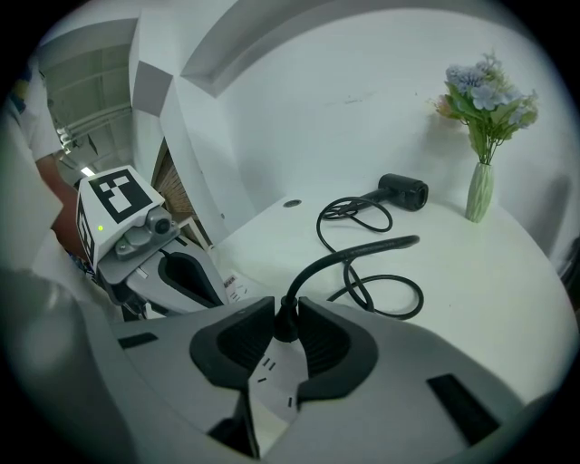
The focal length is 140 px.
The plug near (286, 325) is at a depth of 3.9 in.
The distance separating pixel (304, 124) and the plug near (286, 325) is roughly 21.2 in.
When pixel (414, 264) and pixel (351, 245) are compared by distance to the camera, the closer is pixel (414, 264).
Given pixel (293, 315) and pixel (253, 144), the farther one from the lens is pixel (253, 144).
Measured from the camera, pixel (368, 207) is 12.0 in away.
The distance between the lens and pixel (227, 166) is 24.5 in.
The distance of pixel (227, 166) from pixel (253, 144) is about 7.2 in.
